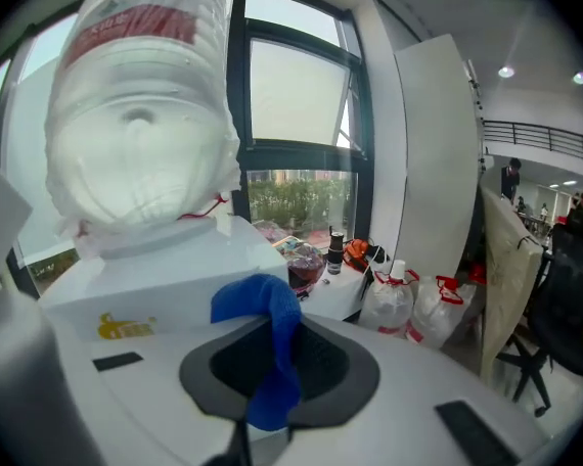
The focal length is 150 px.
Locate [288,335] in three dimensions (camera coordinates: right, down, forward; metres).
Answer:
(-0.001, 0.065, 0.086)

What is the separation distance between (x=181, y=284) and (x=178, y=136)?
13.2 centimetres

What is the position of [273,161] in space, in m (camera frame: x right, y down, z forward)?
(-0.090, -0.363, 0.746)

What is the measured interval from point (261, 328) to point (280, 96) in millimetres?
1129

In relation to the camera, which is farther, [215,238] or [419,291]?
[419,291]

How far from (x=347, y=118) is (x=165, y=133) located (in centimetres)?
137.8

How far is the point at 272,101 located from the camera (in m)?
0.762

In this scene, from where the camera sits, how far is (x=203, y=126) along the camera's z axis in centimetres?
13.1

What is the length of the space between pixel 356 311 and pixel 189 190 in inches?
44.11

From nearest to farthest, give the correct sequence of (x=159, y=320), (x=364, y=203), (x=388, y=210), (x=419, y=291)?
(x=159, y=320) → (x=419, y=291) → (x=388, y=210) → (x=364, y=203)

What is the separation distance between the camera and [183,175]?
0.134m

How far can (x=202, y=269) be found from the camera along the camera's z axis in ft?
0.365

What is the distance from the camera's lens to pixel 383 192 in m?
1.005

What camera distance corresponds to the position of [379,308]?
0.656 meters

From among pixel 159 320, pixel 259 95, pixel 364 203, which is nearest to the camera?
pixel 159 320

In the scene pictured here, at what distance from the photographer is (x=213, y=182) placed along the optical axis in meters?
0.194

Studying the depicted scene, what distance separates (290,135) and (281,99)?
23.4cm

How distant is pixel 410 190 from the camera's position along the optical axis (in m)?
0.821

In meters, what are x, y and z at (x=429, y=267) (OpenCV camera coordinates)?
(0.844, 0.202, 0.756)

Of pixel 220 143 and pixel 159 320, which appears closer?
pixel 159 320

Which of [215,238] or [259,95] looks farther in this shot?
[259,95]

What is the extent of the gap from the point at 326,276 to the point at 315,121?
41.18 inches

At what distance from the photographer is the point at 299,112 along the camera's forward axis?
2.850ft
